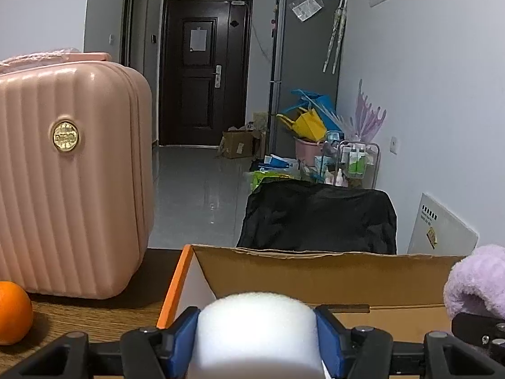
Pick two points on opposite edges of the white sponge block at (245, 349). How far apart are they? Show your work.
Actual span: about 4.6 cm
Endpoints: (193, 349), (319, 349)
Apparent span = 319 - 193 = 126 px
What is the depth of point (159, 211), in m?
2.525
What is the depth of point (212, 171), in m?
3.517
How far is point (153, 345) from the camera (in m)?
0.101
